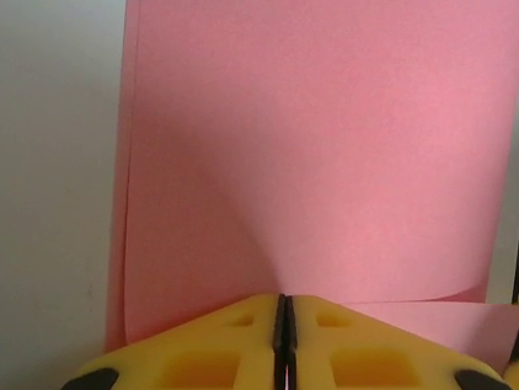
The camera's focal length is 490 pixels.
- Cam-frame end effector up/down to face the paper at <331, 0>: up
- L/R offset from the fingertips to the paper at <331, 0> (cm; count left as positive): -0.9
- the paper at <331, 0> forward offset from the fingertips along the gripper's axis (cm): 2.9
